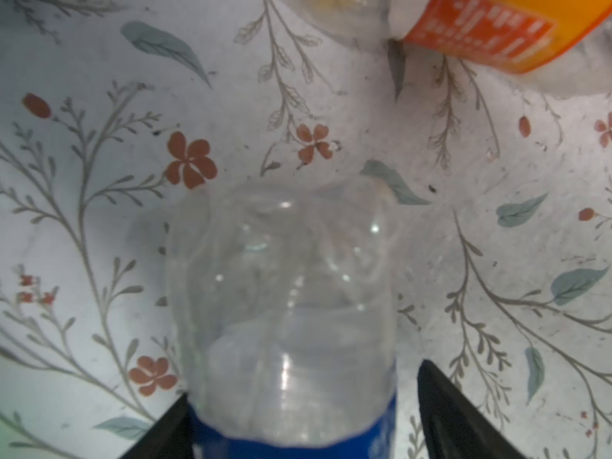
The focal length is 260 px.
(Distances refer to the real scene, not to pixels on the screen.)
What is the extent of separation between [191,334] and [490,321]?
12.8 cm

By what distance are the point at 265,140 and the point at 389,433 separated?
0.128m

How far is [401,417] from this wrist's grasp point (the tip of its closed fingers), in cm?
5.2

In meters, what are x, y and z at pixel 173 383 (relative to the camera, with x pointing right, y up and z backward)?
(-0.052, -0.057, -0.105)

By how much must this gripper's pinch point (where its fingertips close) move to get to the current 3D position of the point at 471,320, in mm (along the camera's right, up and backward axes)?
(70, 13, -18)

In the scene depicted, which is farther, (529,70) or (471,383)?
(471,383)

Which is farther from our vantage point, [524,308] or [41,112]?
[524,308]

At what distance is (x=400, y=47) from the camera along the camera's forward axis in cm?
9.8

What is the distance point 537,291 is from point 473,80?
0.092 metres

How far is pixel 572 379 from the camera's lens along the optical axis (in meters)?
0.119

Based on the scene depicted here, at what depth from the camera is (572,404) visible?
0.120 metres

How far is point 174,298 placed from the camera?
0.332ft

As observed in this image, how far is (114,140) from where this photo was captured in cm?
9.5

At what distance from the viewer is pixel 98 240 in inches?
3.85

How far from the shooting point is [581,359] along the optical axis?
0.387ft

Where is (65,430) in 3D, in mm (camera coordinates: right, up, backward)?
(-91, -71, -103)

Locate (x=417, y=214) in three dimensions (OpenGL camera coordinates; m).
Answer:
(0.047, 0.006, -0.105)

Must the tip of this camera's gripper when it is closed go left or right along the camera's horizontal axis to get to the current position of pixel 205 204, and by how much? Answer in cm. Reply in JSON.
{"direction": "left", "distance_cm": 4.2}

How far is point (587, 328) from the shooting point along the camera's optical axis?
0.382 ft

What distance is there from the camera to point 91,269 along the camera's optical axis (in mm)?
98

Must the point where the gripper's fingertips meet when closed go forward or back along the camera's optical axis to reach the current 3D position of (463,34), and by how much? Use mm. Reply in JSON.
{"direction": "back", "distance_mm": 27}

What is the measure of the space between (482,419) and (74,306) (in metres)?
0.136

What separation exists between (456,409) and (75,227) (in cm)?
13.4

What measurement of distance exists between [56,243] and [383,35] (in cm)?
13.9
